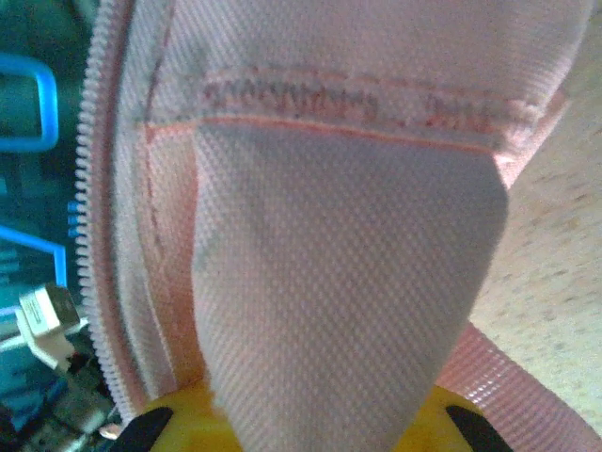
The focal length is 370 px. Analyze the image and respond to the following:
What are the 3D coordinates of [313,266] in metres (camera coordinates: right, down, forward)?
(0.002, 0.006, 0.058)

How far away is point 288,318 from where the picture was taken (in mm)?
57

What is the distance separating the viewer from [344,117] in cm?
6.2

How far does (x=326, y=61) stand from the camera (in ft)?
0.202

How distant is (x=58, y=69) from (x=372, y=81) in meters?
0.477

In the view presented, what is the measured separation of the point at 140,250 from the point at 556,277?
0.172m

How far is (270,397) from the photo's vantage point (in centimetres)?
5.7

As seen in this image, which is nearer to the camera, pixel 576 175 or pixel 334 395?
pixel 334 395

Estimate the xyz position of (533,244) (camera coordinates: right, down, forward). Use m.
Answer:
(0.107, 0.007, 0.169)

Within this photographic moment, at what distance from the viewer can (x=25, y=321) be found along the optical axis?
1.028ft

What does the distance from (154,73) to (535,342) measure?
7.58 inches

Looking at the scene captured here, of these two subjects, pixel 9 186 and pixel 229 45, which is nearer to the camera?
pixel 229 45

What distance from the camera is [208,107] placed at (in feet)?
0.204

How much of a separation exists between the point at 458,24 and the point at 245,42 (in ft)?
0.125

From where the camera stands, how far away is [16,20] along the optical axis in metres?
0.357

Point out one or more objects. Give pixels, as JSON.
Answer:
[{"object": "strap", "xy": [527, 396]}]

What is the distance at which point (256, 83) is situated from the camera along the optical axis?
6.0 cm

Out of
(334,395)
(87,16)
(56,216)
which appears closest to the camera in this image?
(334,395)
